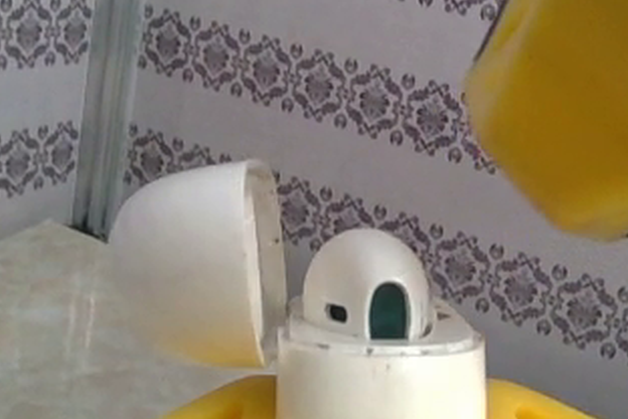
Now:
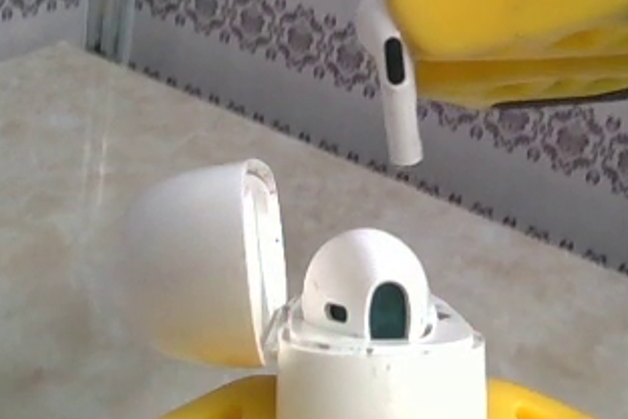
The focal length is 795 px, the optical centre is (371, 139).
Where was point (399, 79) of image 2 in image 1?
moved
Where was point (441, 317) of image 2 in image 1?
on the gripper
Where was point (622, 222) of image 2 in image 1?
out of view
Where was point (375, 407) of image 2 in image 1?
moved
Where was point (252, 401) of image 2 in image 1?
on the gripper
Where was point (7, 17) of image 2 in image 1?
out of view
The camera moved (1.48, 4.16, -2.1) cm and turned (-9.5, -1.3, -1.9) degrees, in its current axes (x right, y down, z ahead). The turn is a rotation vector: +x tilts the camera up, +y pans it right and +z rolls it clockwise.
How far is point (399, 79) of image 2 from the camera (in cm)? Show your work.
Same point in image 1: it moved, so can't triangulate
Depth ≈ 13.4 cm
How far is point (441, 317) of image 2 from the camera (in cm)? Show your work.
Same point in image 1: it moves with the camera, so can't triangulate
Depth ≈ 8.0 cm
